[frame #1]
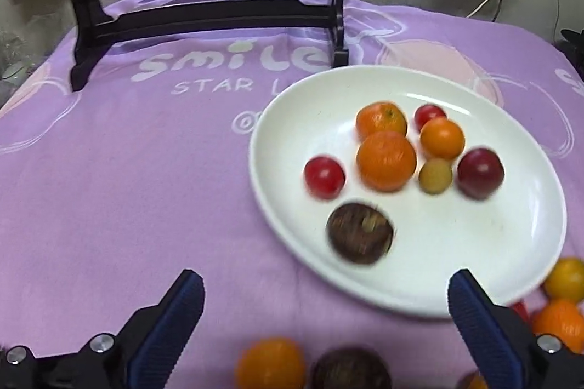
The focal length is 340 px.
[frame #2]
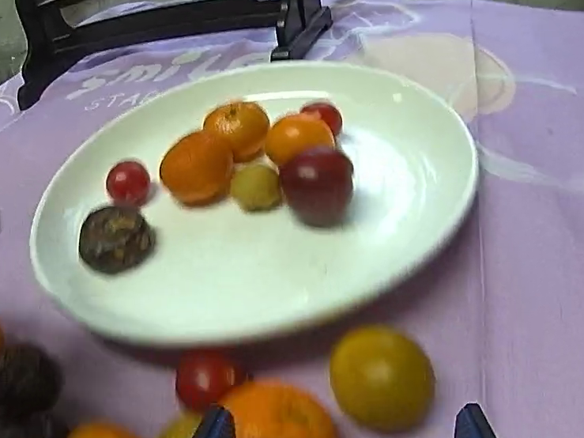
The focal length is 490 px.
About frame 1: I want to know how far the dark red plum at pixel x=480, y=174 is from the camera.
23.1 cm
